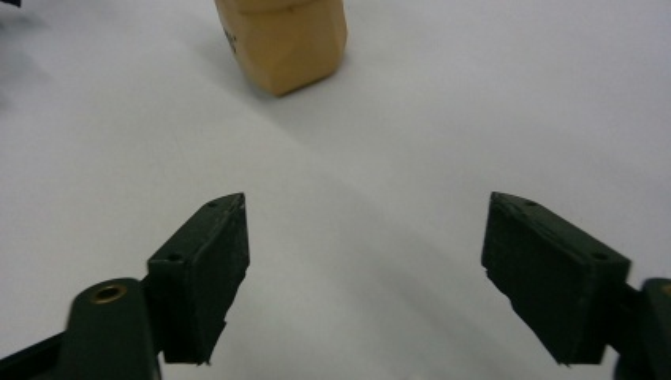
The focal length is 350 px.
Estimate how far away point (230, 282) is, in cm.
8.4
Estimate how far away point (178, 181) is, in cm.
19.3
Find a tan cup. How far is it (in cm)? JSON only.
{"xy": [285, 34], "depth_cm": 17.7}
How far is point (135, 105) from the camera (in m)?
0.227
